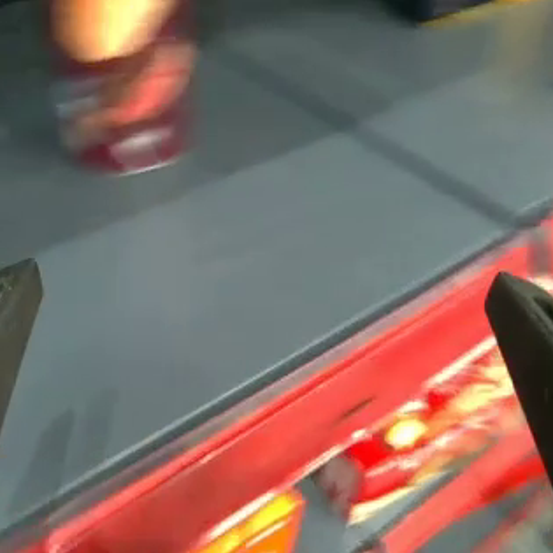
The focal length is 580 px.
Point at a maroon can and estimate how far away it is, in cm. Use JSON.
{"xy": [122, 37], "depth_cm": 27.4}
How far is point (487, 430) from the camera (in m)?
0.624
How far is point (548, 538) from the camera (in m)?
1.038
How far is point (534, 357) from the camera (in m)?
0.105
